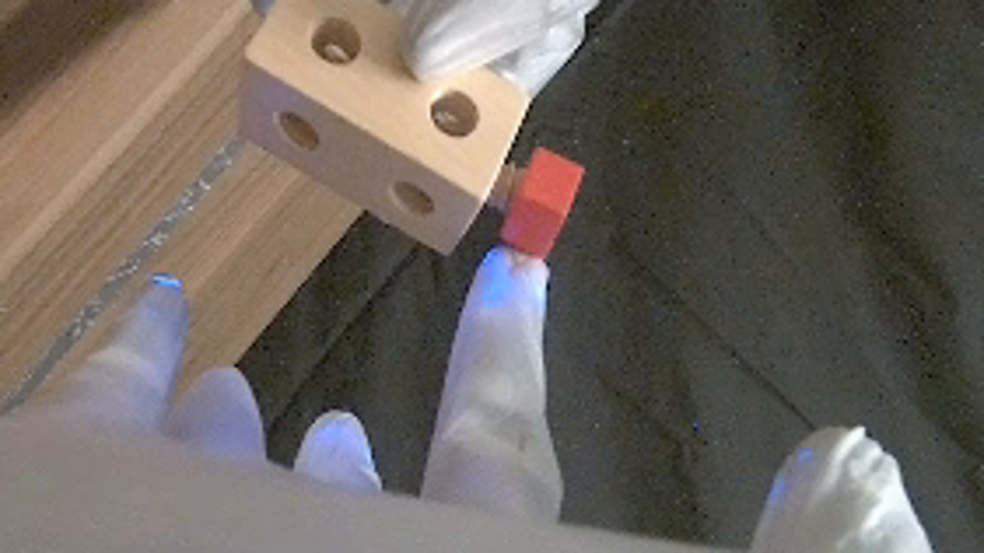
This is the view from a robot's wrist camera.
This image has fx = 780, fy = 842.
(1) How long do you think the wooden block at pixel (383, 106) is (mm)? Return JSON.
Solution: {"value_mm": 62}
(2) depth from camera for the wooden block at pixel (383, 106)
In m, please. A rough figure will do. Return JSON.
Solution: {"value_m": 0.17}
